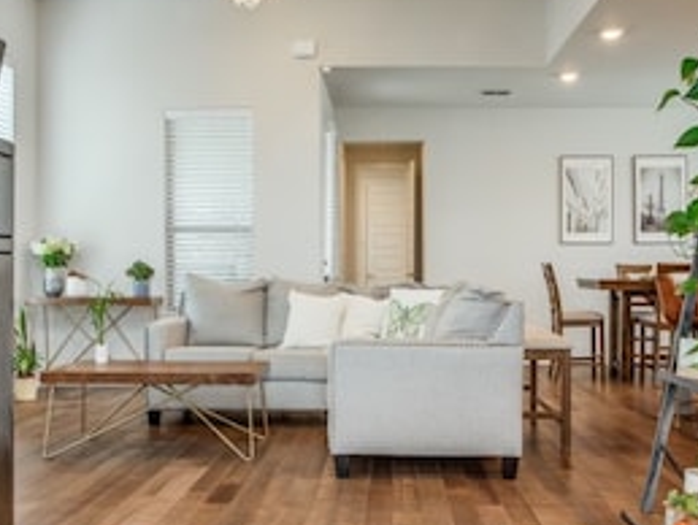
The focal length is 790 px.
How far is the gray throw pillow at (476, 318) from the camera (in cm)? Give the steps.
Edge pixels: (436, 315), (506, 315)
True span ~ 35.2 cm
Span in pixels = 506 - 436 = 70 px
Depth = focal length * true span / span in pixels = 790 * 35.2 / 70 = 397.3 cm
